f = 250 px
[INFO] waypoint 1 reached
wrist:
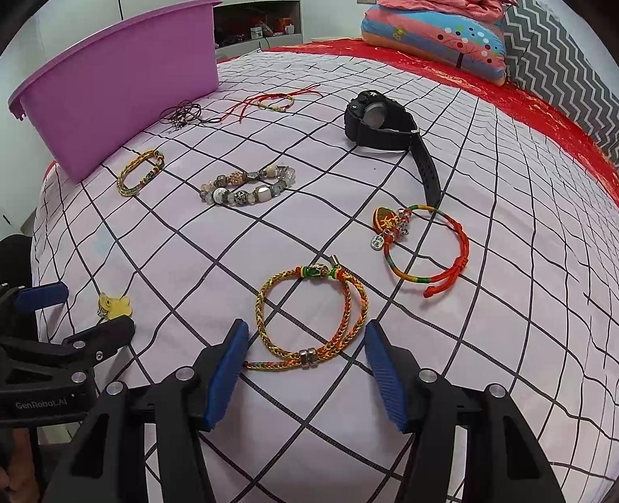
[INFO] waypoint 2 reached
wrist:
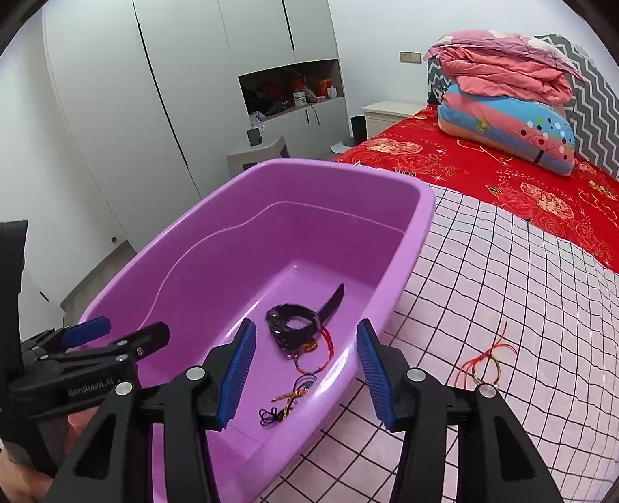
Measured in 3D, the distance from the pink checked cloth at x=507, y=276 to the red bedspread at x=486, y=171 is forty-eight centimetres.
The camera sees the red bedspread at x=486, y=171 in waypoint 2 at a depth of sixty-three centimetres.
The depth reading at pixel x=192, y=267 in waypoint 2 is twenty-nine centimetres.
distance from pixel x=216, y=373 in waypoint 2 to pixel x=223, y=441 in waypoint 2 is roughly twenty-six centimetres
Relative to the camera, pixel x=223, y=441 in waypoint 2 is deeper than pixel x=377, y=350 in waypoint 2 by fourteen centimetres.
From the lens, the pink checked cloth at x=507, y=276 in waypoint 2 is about thirty-four centimetres away.
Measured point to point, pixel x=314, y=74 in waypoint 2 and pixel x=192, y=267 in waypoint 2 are two hundred thirty-six centimetres apart.
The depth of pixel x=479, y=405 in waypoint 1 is six centimetres.
